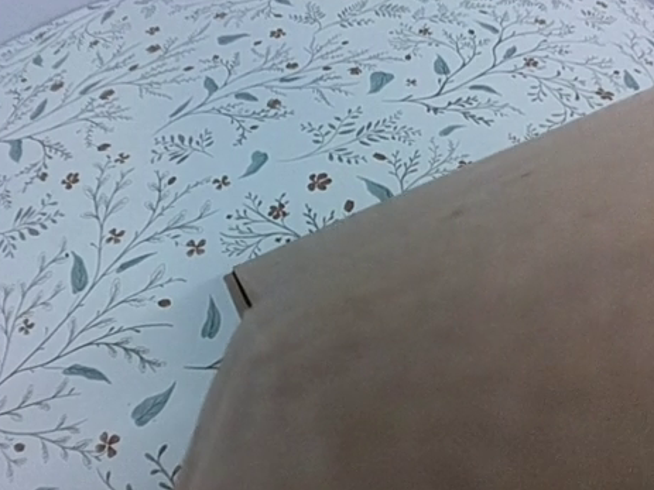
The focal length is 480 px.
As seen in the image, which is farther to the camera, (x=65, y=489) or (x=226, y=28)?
(x=226, y=28)

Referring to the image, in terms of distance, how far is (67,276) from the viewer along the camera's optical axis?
29.4cm

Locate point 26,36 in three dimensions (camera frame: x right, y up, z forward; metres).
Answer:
(-0.387, 0.263, 0.495)

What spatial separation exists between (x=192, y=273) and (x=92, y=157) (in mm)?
152

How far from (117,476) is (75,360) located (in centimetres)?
7.7

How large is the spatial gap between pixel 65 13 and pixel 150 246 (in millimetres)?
428

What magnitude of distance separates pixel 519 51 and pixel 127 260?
15.15 inches

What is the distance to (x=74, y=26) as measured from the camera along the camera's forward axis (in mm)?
490

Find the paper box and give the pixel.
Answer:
(519, 380)

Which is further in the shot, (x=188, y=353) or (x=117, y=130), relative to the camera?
(x=117, y=130)

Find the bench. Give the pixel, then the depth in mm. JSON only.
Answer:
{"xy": [81, 195], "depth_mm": 333}

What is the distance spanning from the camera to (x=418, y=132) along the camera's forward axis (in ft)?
1.144

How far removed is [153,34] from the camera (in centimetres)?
45.4

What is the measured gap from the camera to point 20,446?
0.753 feet

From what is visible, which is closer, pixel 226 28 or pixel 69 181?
pixel 69 181

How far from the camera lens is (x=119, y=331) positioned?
271 mm

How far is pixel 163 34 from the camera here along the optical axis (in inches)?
17.84

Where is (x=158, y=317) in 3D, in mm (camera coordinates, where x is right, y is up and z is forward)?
(-101, -43, 274)

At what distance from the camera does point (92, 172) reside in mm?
345
